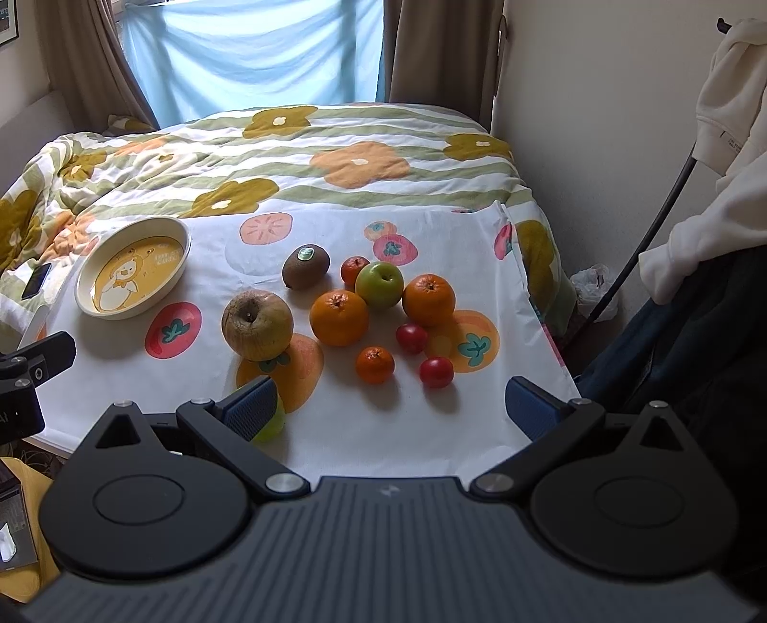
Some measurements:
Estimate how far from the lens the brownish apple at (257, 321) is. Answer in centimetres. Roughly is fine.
32 centimeters
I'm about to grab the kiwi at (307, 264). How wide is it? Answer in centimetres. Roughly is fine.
6 centimeters
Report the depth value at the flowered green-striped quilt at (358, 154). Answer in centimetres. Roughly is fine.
100 centimeters
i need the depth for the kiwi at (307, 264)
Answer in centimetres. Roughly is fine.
40 centimeters
